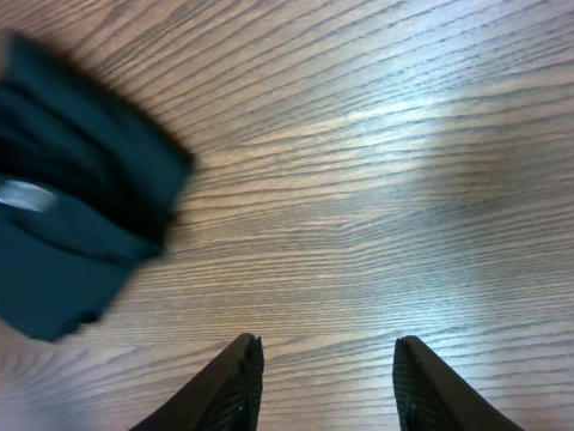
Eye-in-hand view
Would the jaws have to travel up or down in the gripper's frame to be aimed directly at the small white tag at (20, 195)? The gripper should go down.
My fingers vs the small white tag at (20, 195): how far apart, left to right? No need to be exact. Maybe 255 mm left.
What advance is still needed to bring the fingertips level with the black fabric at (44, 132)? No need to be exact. Around 230 mm to go.
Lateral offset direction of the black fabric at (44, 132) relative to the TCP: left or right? Left for the black fabric at (44, 132).
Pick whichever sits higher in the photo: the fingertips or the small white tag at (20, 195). In the photo, the small white tag at (20, 195) appears higher than the fingertips.
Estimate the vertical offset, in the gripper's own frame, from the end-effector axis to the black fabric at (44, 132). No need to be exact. You need 4 mm up.
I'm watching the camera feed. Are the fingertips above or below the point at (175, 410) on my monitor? The fingertips appear above the point at (175, 410) in the photo.
